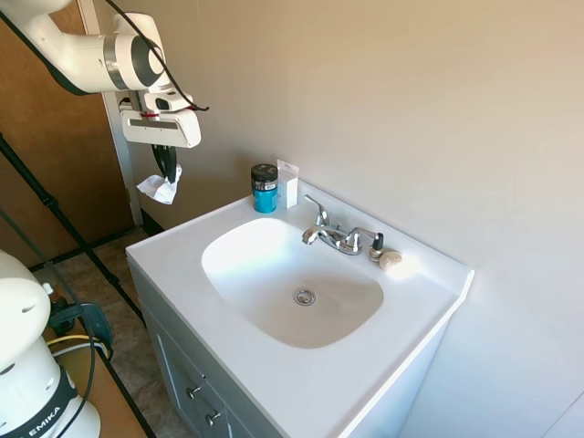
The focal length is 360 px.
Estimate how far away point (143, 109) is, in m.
0.752
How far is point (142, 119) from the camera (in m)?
0.803
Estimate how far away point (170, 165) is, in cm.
84.1
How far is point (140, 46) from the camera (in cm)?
63.2
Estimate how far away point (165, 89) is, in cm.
75.6
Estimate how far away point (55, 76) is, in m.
0.624
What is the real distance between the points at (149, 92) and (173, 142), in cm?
11.0
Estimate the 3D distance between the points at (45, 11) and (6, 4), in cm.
5.5
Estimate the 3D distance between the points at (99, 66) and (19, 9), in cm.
16.4
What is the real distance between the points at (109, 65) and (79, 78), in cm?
5.9
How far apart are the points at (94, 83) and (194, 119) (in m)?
0.197
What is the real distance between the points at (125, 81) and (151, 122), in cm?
15.6
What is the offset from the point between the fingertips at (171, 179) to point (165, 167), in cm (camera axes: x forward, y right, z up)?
-2.7, -0.4, 2.5
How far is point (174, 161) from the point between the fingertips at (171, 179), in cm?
5.0
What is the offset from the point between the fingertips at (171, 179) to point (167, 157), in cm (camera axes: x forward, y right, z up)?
-4.6, 0.7, 4.5
